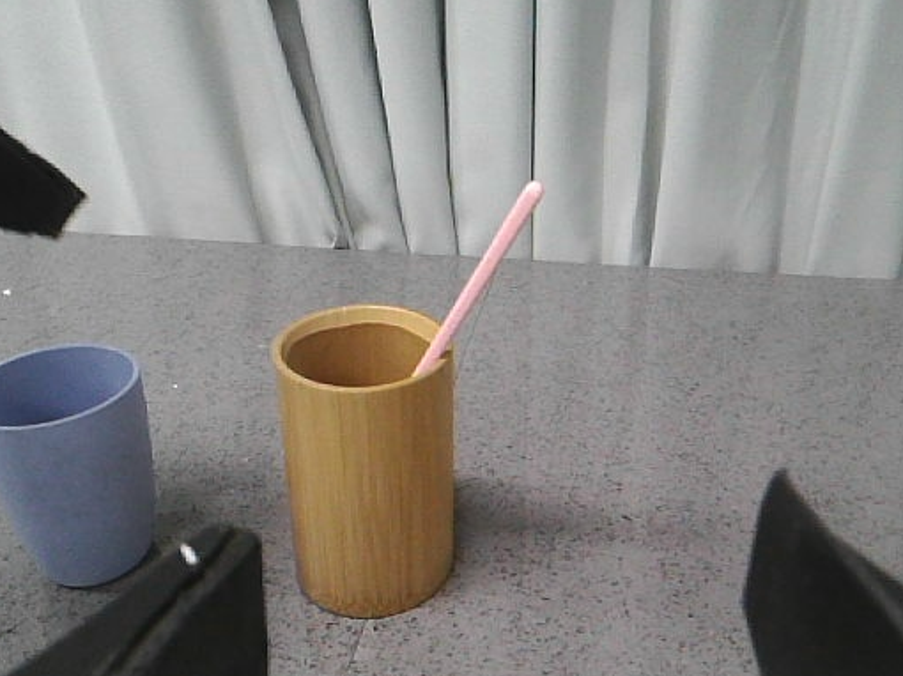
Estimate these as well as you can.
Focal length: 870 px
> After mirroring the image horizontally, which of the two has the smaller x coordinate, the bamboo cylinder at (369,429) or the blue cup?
the bamboo cylinder
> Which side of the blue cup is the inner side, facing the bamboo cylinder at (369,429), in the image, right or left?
right
